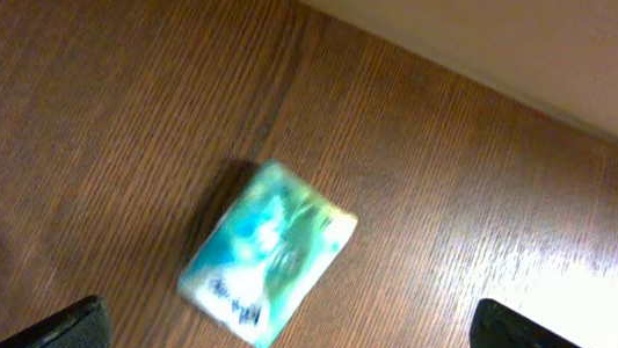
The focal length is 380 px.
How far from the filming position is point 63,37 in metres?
0.202

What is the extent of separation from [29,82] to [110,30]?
0.171ft

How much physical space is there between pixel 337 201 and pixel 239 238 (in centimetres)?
6.3

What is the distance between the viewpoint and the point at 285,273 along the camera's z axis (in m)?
0.172

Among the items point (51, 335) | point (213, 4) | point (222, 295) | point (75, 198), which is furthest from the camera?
point (213, 4)

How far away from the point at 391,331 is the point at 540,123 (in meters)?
0.153

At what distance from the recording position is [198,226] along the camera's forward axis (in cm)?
19.8

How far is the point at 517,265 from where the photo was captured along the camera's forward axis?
220 millimetres

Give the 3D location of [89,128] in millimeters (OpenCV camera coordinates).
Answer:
(-119, -25, 197)

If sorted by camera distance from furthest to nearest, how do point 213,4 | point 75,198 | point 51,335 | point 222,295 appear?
point 213,4
point 75,198
point 222,295
point 51,335

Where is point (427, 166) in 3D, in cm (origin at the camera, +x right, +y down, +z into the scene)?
(6.8, -0.4, 22.0)

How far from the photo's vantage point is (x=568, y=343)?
7.1cm

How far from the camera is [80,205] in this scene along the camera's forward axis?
19.1 centimetres

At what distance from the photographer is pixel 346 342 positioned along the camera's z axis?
0.658 feet

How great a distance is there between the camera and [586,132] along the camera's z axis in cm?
23.7

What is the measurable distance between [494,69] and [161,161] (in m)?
0.196

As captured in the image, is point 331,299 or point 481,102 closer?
point 331,299

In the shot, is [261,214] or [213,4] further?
[213,4]

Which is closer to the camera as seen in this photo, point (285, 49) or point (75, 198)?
point (75, 198)

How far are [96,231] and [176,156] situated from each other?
0.057m

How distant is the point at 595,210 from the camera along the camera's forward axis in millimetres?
231

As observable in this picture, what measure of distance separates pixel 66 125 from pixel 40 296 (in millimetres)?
90

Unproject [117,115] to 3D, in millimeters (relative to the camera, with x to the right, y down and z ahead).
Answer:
(-105, -32, 200)
